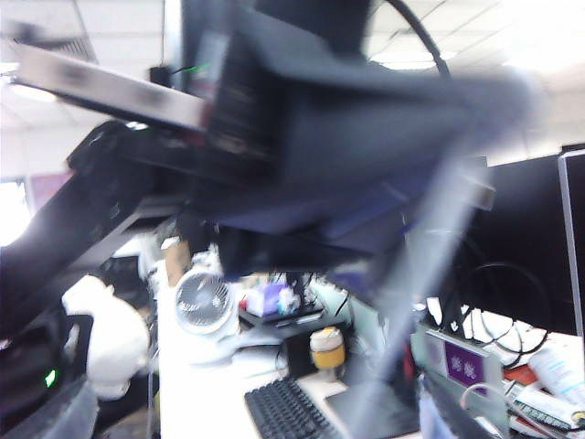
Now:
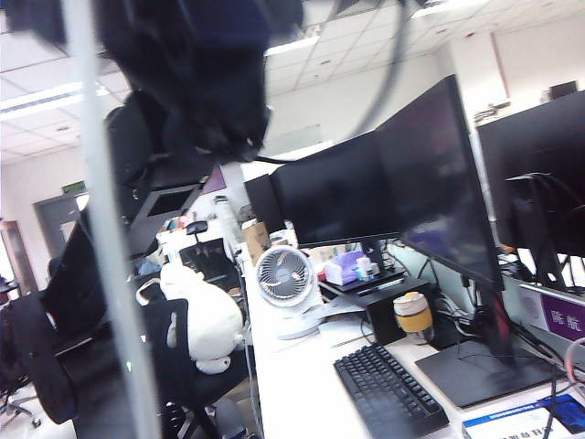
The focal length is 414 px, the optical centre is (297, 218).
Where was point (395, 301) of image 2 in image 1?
[312, 336]
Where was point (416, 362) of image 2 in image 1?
[325, 399]
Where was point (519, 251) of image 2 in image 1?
[428, 300]
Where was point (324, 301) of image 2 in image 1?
[241, 331]
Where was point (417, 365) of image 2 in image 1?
[326, 401]
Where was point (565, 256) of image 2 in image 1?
[467, 308]
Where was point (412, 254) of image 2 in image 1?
[333, 292]
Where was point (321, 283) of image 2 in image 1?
[240, 313]
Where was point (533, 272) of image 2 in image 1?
[438, 320]
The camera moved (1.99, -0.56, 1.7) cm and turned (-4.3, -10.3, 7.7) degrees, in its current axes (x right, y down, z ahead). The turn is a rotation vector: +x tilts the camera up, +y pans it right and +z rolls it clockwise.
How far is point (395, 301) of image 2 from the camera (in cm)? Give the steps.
In image 1: (312, 336)
Lens distortion: small
With the camera's turn undone = (312, 336) rotated by (4.3, 10.3, -7.7) degrees = (401, 298)
Shift in x = 401 - 395 = 6 px, too small to triangulate
Estimated depth ~ 113.8 cm
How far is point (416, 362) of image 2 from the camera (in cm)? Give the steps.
In image 1: (325, 399)
Lens distortion: small
With the camera's turn undone = (325, 399) rotated by (4.3, 10.3, -7.7) degrees = (422, 358)
Shift in x = 422 - 416 = 6 px, too small to triangulate
Estimated depth ~ 99.5 cm
